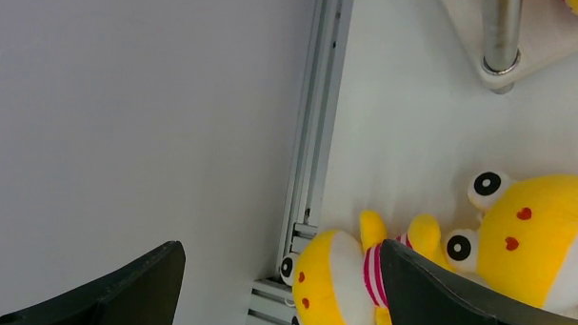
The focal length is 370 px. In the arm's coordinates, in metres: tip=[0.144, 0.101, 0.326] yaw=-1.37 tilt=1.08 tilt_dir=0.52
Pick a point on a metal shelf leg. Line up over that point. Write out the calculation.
Metal shelf leg: at (502, 19)
Going straight down, the gripper lands at: (423, 247)
Error right in the picture ≈ 0.088 m
Error up in the picture ≈ 0.159 m
Picture right, in the arm's axes = (cos(yaw), sin(yaw)) = (cos(-1.37), sin(-1.37)) = (0.199, -0.980)
Picture up, in the arm's axes = (-sin(yaw), cos(yaw)) = (0.980, 0.199)
Move = error right × picture right + error up × picture up = 0.088 × (0.199, -0.980) + 0.159 × (0.980, 0.199) = (0.173, -0.055) m
Target = tip + move = (0.144, 0.101) + (0.173, -0.055) = (0.317, 0.046) m
Length of the move = √(0.173² + (-0.055)²) = 0.182 m
Lined up before moving (within 0.02 m)? 0.182 ≥ 0.02, so no
